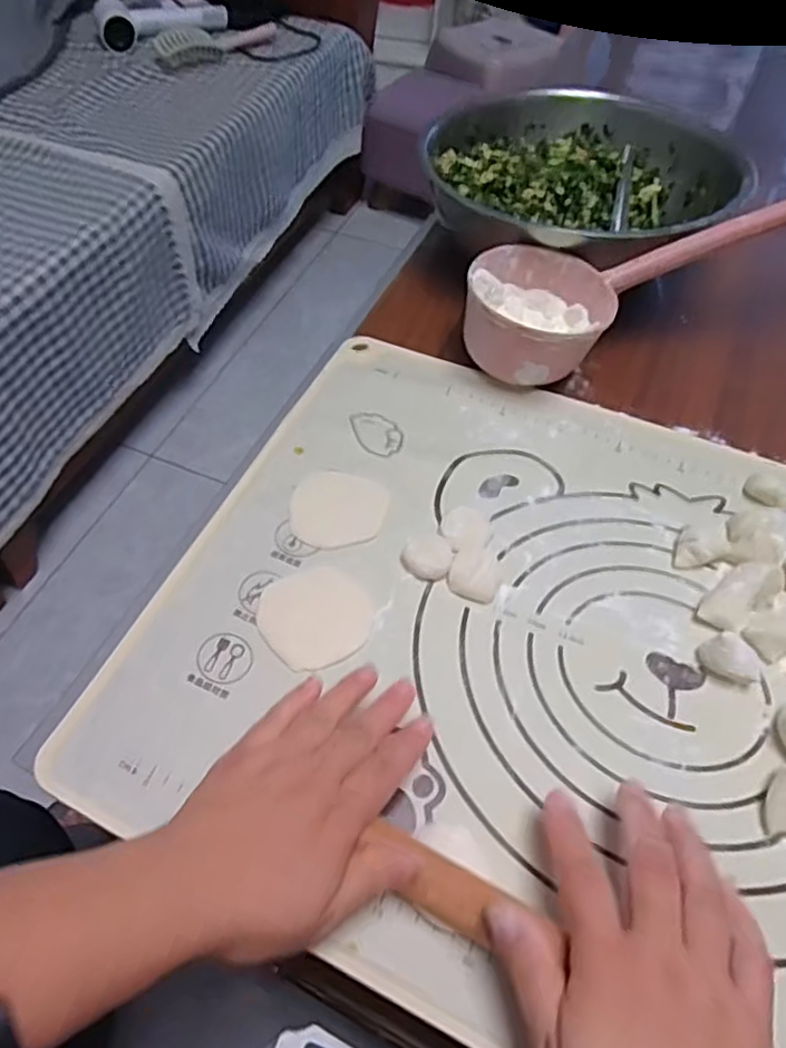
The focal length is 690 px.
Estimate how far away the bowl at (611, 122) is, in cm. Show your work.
Opposite edges: (421, 154), (753, 192)
Real size ≈ 33.8 cm
Apparent size = √((753 − 421)² + (192 − 154)²) = 334 px
Distance = focal length × real size ÷ apparent size = 690 × 33.8 ÷ 334 = 69.8 cm
